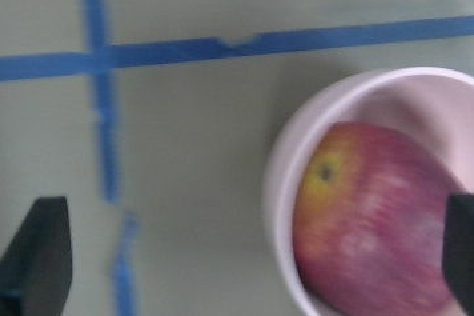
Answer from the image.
(1) How far forward is the apple, measured from the fingertips along where the gripper points?
Solution: approx. 0.08 m
(2) how far in front of the tool tip is the bowl located at x=449, y=111, along the approach
Solution: approx. 0.13 m
(3) sideways move needed to align with the bowl located at x=449, y=111?
Solution: right 0.09 m
(4) Gripper needs to go left or right to reach the apple?
Solution: right
